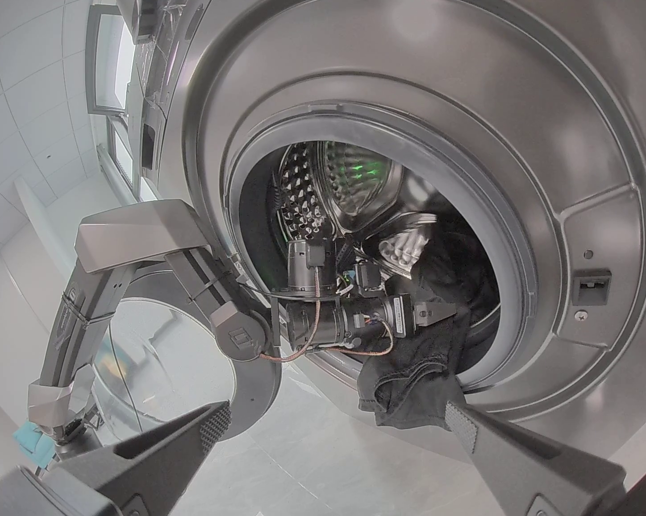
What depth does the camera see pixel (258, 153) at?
6.7 inches
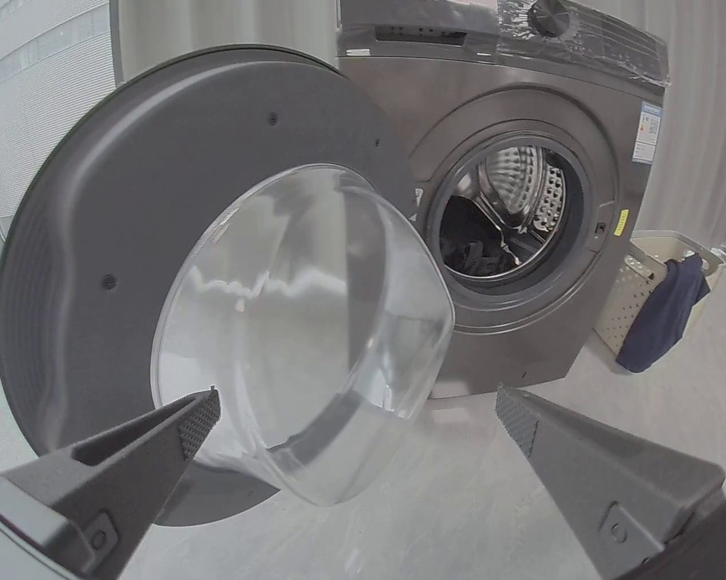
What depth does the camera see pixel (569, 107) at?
13.7 inches
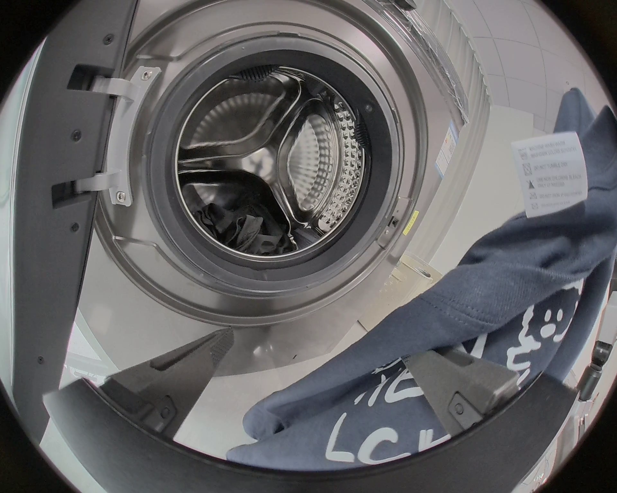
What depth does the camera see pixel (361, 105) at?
7.3 inches
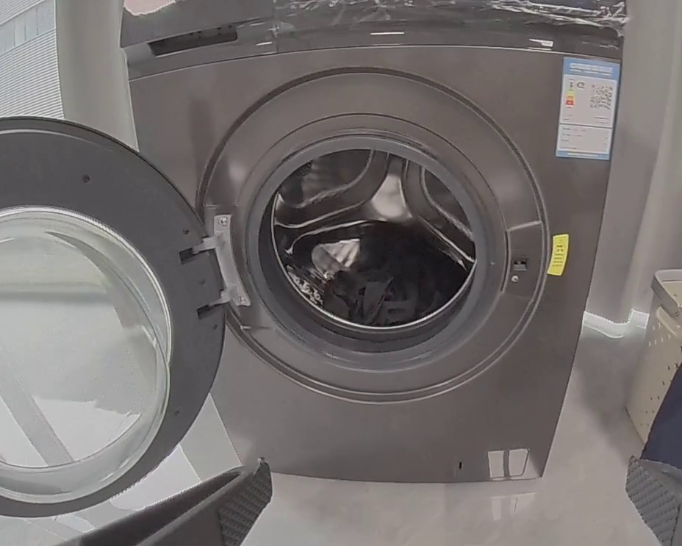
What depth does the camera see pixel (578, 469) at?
24.2 inches
